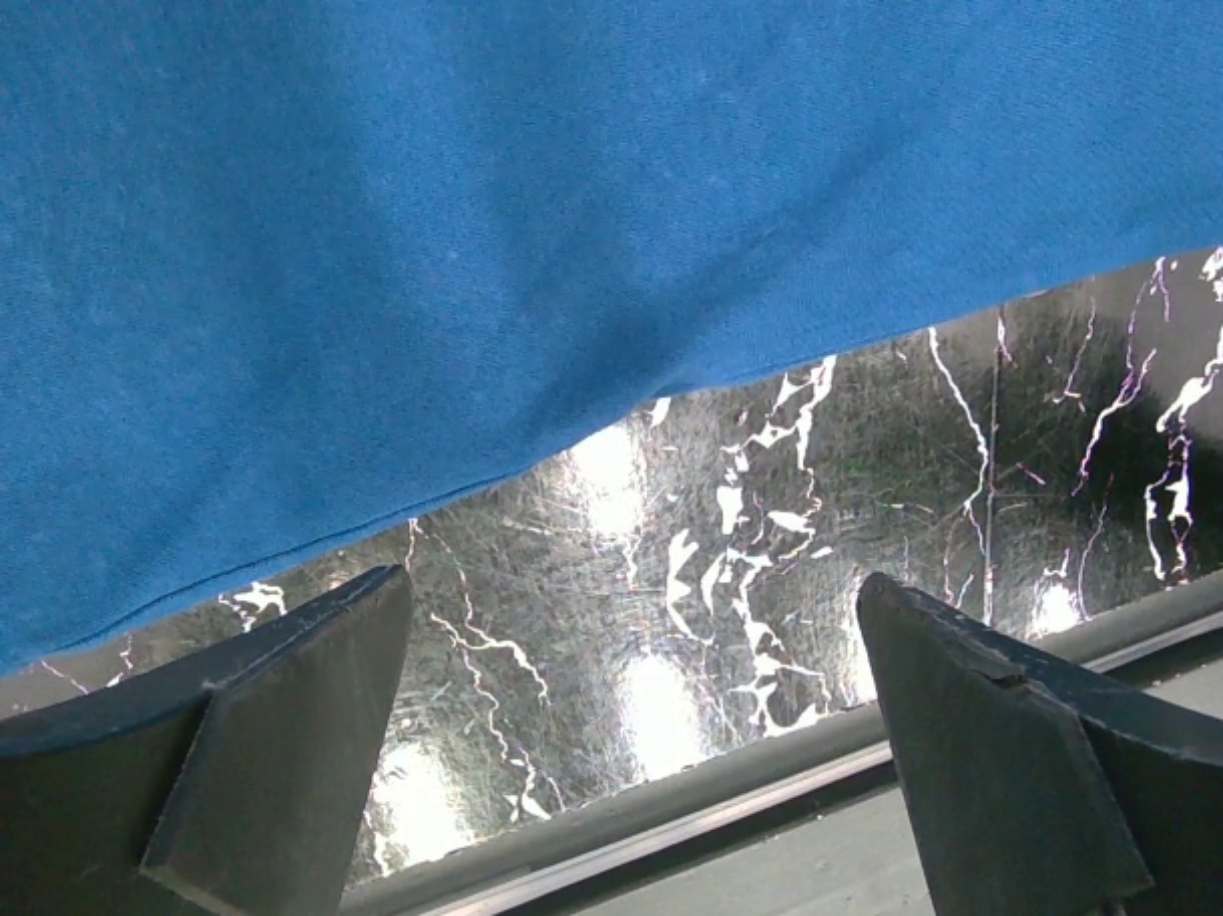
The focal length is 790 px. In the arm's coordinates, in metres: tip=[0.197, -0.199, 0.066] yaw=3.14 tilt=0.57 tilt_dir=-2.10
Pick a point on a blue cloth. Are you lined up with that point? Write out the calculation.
Blue cloth: pixel (346, 256)
Where the gripper would land: (569, 484)
Gap right in the image ≈ -0.047 m
Gap up in the image ≈ 0.057 m
Image right, in the arm's axes = (cos(yaw), sin(yaw)) = (cos(3.14), sin(3.14)) = (-1.000, 0.002)
Image up, in the arm's axes = (-sin(yaw), cos(yaw)) = (-0.002, -1.000)
Move = gap right × image right + gap up × image up = -0.047 × (-1.000, 0.002) + 0.057 × (-0.002, -1.000) = (0.047, -0.057) m
New position = tip + move = (0.197, -0.199) + (0.047, -0.057) = (0.244, -0.256) m
Distance to move = √(0.047² + (-0.057)²) = 0.074 m
Lined up (within 0.02 m)? 0.074 ≥ 0.02, so no
